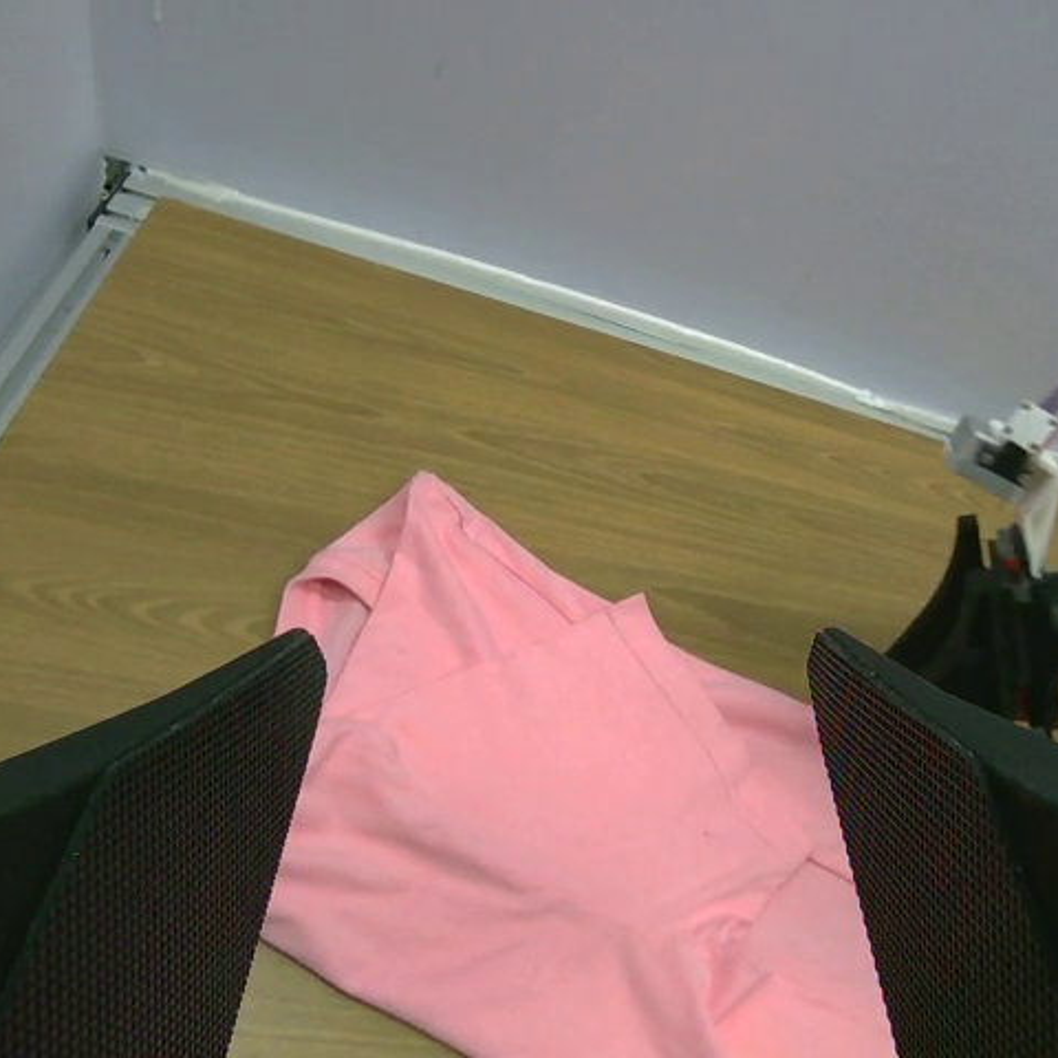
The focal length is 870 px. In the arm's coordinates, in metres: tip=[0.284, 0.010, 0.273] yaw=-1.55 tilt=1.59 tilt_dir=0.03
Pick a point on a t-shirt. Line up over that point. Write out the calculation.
T-shirt: at (569, 849)
Spot straight below the gripper: (355, 989)
Offset right in the picture ≈ 0.087 m
Offset up in the picture ≈ 0.066 m
Picture right, in the arm's axes = (cos(yaw), sin(yaw)) = (cos(-1.55), sin(-1.55)) = (0.021, -1.000)
Picture up, in the arm's axes = (-sin(yaw), cos(yaw)) = (1.000, 0.021)
Move = offset right · picture right + offset up · picture up = 0.087 · (0.021, -1.000) + 0.066 · (1.000, 0.021) = (0.068, -0.086) m
New position = tip + move = (0.284, 0.010) + (0.068, -0.086) = (0.352, -0.076) m
Distance to move = √(0.068² + (-0.086)²) = 0.110 m
Lined up to begin with (within 0.02 m)? 0.110 ≥ 0.02, so no
